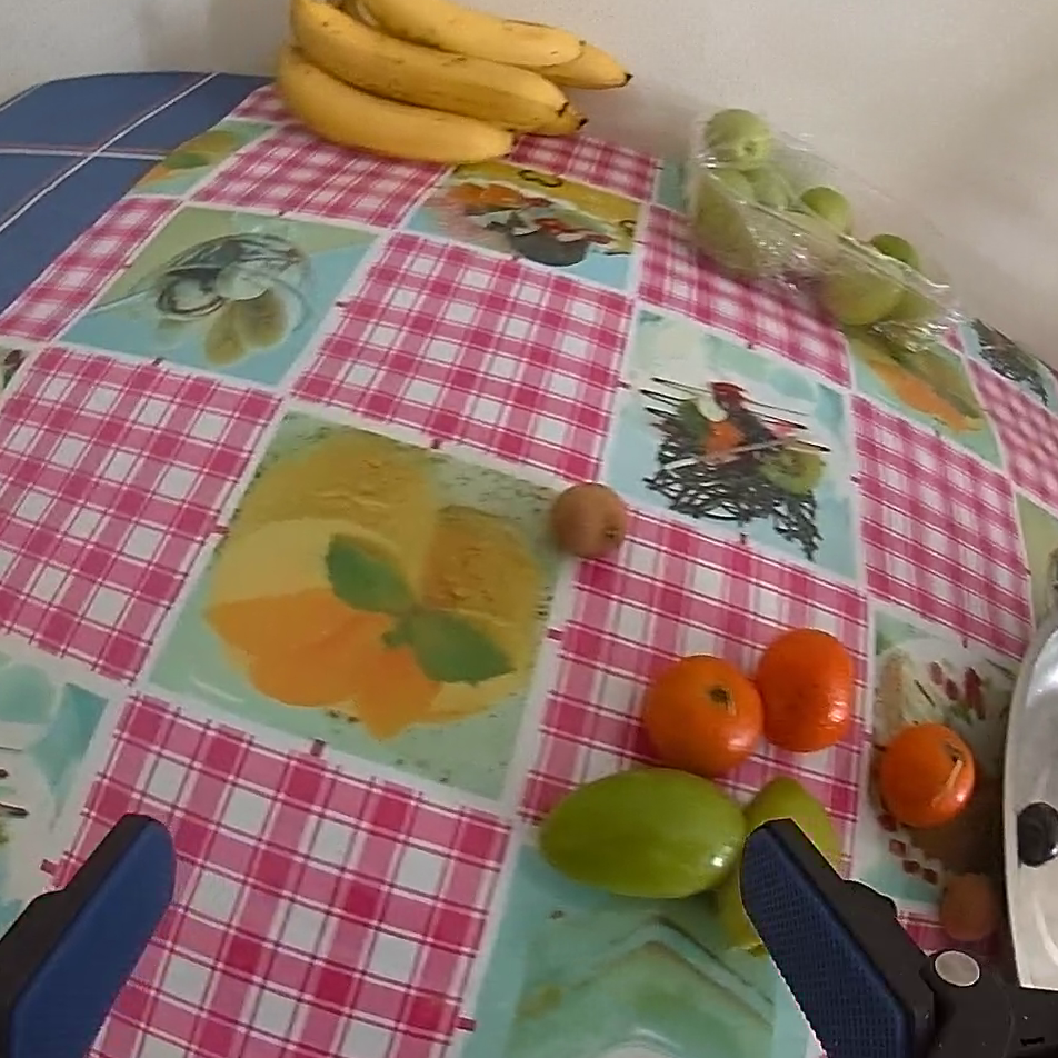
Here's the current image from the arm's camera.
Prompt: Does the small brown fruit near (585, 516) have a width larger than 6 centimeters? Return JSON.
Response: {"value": false}

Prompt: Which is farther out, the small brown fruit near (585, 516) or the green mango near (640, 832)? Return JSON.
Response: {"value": "small brown fruit"}

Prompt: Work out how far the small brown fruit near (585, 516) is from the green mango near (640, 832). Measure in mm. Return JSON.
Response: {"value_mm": 101}

